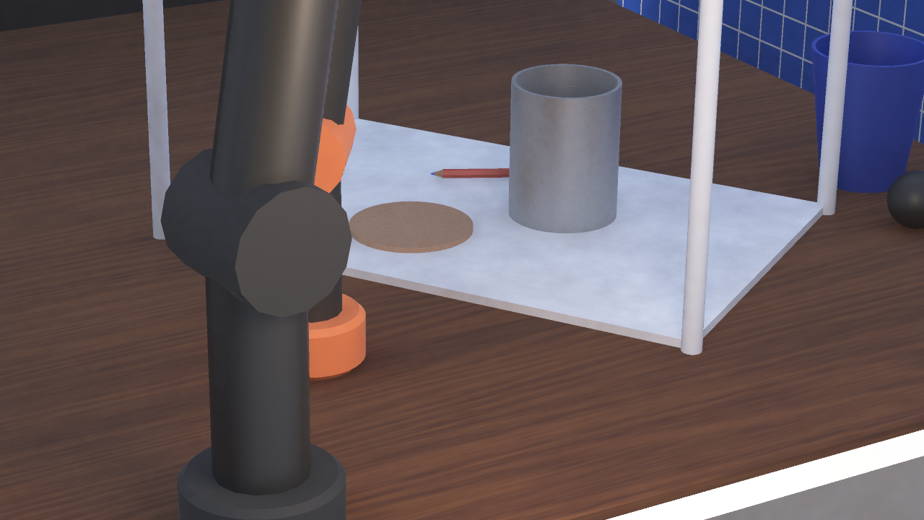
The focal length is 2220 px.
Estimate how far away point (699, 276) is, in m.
1.408
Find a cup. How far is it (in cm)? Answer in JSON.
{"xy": [873, 106], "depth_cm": 166.3}
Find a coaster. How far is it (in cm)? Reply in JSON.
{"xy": [411, 227], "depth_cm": 159.7}
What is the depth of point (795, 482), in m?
0.985
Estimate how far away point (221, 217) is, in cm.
111.5
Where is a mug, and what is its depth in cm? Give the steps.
Pixel: (564, 148)
Opposite edges: (562, 233), (567, 64)
Span in pixels = √((567 − 562)² + (233 − 64)²) = 169 px
True span ≈ 12.9 cm
Distance = focal length × true span ÷ span in pixels = 2220 × 12.9 ÷ 169 = 169.5 cm
